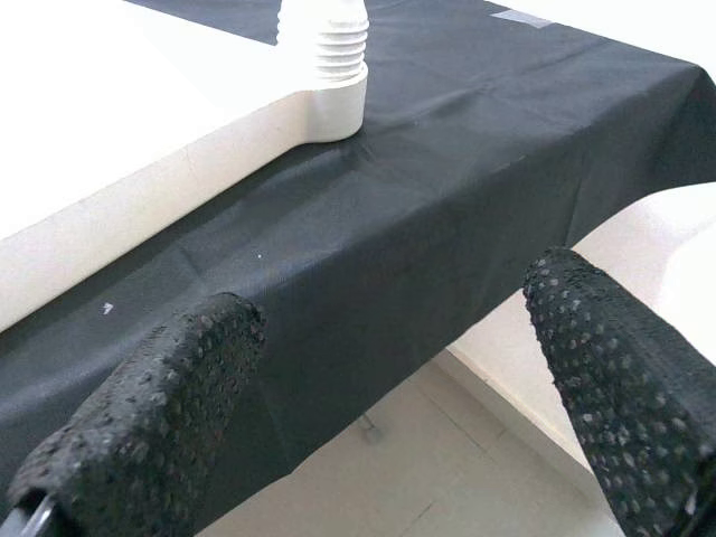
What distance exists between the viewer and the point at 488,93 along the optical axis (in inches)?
14.27

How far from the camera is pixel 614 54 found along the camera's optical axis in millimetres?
439

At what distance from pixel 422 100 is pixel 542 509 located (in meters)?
0.761

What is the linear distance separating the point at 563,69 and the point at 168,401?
1.473ft

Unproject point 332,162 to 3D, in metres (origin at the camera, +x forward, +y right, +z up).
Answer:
(0.275, -0.016, 0.063)

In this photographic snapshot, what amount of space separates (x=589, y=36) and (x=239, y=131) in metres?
0.426

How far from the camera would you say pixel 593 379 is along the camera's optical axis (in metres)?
0.075

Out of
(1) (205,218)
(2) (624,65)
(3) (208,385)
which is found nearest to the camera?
(3) (208,385)

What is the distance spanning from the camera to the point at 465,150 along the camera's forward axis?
294mm

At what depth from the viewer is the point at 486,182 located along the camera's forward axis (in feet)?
0.891

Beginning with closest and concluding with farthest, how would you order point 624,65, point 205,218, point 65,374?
point 65,374 < point 205,218 < point 624,65

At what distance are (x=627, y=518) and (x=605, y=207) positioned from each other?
14.25 inches

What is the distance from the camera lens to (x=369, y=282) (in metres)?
0.229

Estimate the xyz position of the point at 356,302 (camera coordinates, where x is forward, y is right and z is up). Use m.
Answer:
(0.226, -0.002, -0.018)

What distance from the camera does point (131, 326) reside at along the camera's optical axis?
0.184 m

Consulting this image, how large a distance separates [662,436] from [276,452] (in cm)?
19.1

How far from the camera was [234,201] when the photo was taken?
0.799 ft

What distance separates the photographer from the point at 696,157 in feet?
1.416

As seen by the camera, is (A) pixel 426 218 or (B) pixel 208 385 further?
(A) pixel 426 218

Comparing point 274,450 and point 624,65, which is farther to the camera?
point 624,65

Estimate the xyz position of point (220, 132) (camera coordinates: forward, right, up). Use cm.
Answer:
(23.2, -7.1, 6.9)

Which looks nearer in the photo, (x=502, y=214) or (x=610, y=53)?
(x=502, y=214)

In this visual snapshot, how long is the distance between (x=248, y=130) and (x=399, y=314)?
5.12 inches
